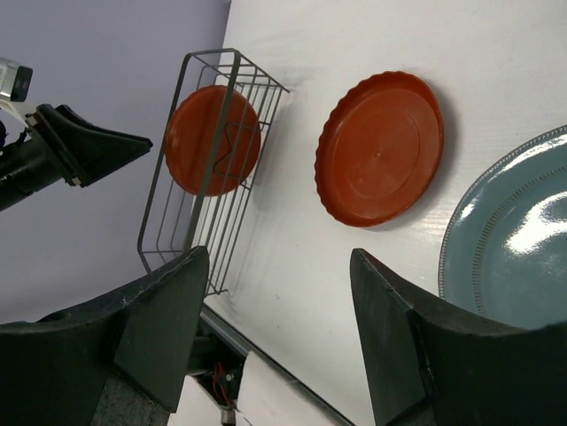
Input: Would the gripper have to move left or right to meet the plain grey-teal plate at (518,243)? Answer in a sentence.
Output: Aligning the TCP with the plain grey-teal plate at (518,243) requires a shift to the right.
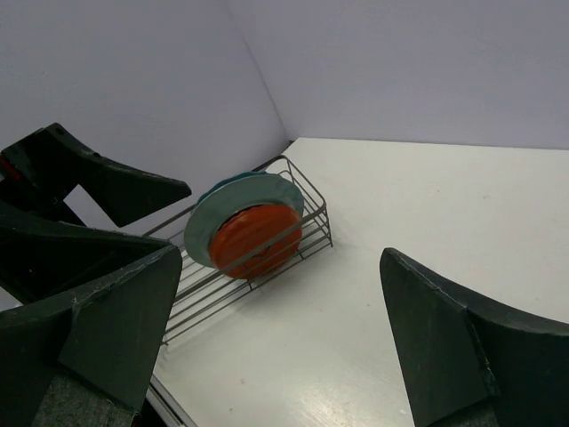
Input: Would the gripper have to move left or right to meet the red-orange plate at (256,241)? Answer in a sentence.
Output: Aligning the TCP with the red-orange plate at (256,241) requires a shift to the left.
